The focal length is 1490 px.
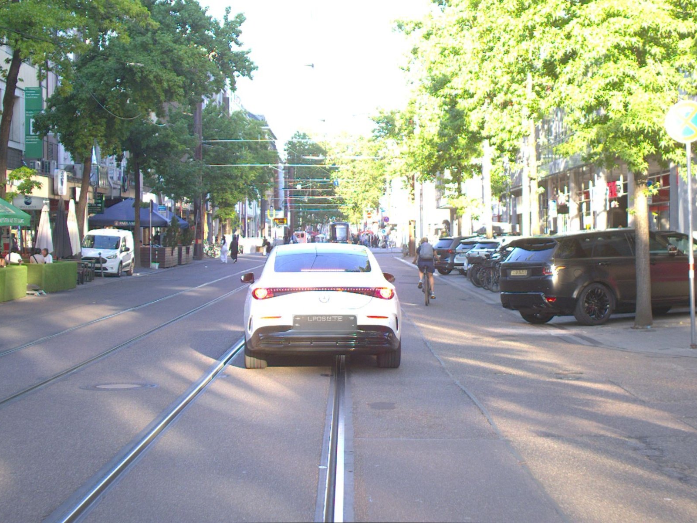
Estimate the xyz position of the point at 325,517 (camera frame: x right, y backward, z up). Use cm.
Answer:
(-12, -817, -139)

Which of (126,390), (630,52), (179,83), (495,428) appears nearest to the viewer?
(495,428)

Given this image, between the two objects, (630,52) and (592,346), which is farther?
(630,52)

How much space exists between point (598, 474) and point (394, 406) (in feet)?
12.8

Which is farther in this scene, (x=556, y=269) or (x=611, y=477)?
(x=556, y=269)

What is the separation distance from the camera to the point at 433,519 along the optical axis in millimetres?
8145

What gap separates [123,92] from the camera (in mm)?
52558

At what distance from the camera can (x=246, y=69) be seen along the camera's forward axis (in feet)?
185

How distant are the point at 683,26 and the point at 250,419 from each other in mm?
14417

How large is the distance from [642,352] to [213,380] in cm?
741

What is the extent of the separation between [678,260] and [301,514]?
67.2 feet

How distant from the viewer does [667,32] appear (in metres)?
25.7

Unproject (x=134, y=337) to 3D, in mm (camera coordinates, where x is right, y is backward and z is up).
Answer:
(-3314, -23155, -1172)

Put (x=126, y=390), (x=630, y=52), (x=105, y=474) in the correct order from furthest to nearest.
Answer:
(x=630, y=52), (x=126, y=390), (x=105, y=474)

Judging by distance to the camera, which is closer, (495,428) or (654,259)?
(495,428)

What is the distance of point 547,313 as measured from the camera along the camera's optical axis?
27205 mm

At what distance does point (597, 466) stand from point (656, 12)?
16242 mm

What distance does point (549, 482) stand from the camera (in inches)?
375

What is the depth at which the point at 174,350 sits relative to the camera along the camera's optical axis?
66.8ft

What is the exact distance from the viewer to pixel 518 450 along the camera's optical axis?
11.0 meters

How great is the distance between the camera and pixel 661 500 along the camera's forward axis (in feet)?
29.0

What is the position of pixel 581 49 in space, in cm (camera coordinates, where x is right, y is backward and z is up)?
(403, -2575, 363)

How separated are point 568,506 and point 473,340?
47.0ft
